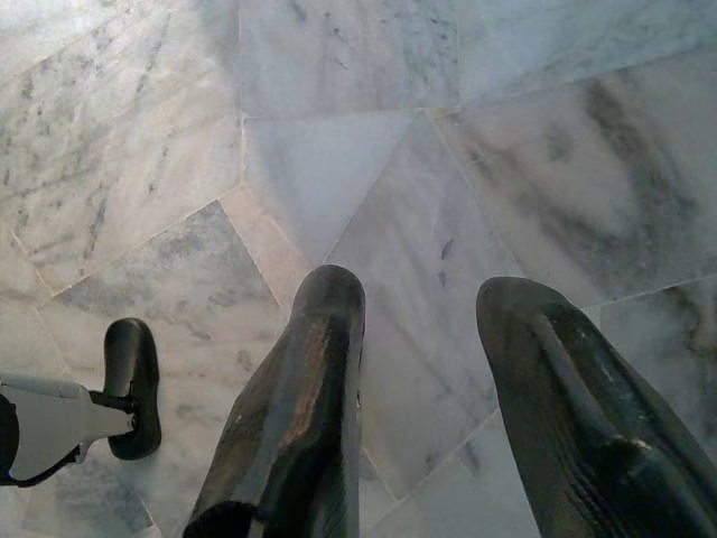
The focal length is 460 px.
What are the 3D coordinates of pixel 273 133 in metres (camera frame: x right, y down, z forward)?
(-0.124, -0.190, 0.651)

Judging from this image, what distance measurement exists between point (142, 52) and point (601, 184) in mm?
691

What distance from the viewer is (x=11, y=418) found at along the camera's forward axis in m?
0.36

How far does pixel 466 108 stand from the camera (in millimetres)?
641

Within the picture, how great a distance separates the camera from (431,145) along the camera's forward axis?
0.64 meters

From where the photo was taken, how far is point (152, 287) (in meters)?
0.65

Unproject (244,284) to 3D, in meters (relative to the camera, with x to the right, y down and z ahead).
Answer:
(-0.165, 0.026, 0.649)

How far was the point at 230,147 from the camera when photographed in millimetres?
654

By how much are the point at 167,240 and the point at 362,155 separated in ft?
1.01

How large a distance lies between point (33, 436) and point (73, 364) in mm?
300

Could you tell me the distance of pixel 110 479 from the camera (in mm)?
643

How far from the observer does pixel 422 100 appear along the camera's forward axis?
64.3 cm

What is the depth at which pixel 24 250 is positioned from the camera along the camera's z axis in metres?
0.66

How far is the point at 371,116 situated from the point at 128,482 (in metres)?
0.63

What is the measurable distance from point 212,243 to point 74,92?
30.7 cm

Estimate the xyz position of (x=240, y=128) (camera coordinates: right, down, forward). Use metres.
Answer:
(-0.173, -0.199, 0.654)

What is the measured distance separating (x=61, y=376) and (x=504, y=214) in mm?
680

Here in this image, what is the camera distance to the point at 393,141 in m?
0.64
